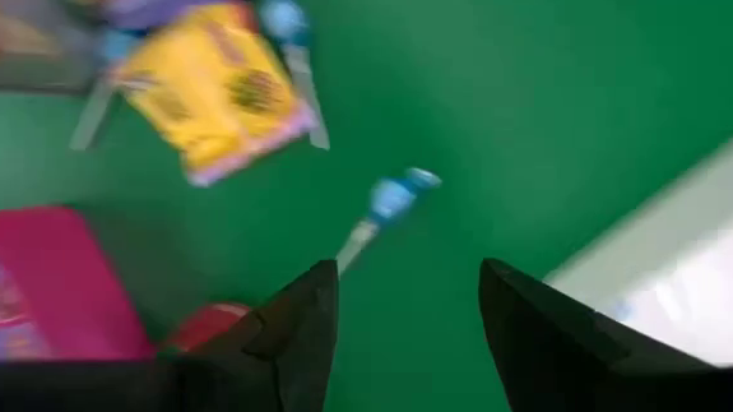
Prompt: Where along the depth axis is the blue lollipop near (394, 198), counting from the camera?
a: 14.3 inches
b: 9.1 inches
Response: b

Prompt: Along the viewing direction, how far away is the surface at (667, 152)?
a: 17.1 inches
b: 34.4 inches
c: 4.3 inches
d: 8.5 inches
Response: d

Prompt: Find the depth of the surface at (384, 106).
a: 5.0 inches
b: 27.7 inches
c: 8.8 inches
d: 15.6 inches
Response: c

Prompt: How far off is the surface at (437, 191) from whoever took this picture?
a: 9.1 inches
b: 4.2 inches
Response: a

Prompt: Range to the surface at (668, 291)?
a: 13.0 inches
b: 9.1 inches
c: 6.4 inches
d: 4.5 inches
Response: b

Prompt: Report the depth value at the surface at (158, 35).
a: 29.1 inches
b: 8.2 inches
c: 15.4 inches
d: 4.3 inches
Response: b

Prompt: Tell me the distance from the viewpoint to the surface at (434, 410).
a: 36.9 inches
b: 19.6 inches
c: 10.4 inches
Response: c

